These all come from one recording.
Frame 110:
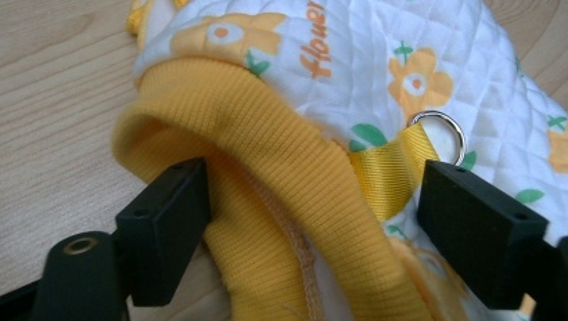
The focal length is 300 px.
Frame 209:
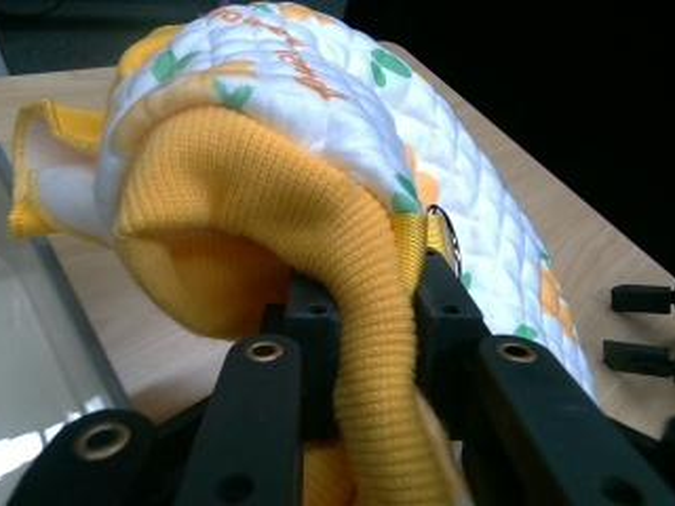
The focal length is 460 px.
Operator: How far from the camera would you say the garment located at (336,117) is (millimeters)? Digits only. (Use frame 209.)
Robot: 84
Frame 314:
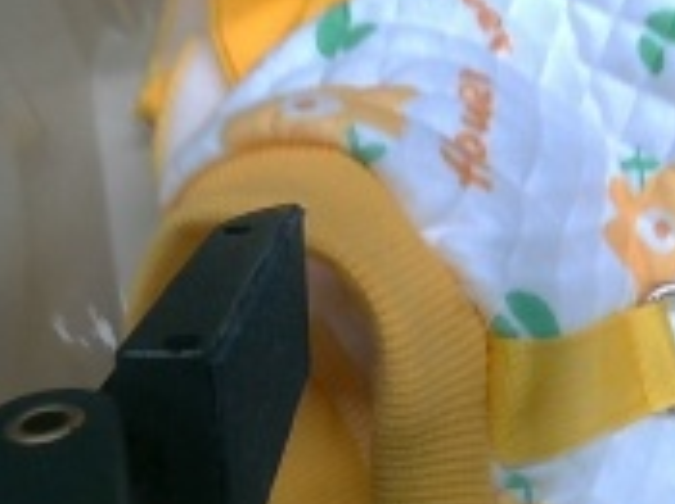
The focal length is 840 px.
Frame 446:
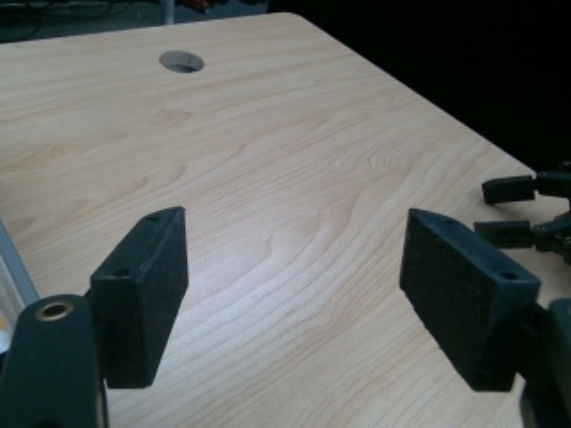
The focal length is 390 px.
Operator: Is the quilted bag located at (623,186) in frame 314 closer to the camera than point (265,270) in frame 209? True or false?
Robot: False.
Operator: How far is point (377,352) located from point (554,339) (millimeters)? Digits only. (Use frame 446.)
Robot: 197
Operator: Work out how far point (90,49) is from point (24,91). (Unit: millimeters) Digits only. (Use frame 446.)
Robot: 99
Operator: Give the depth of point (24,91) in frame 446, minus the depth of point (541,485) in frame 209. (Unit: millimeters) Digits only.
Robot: 276
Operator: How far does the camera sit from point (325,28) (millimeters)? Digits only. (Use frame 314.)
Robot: 156
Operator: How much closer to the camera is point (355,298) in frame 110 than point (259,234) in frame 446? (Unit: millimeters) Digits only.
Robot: 223
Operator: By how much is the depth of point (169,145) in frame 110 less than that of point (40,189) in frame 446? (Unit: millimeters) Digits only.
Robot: 182
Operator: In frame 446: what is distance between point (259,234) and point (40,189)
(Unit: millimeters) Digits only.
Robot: 161
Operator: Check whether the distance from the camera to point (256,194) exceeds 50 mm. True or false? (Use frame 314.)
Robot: True.
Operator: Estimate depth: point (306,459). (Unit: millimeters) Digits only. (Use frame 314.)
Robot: 124
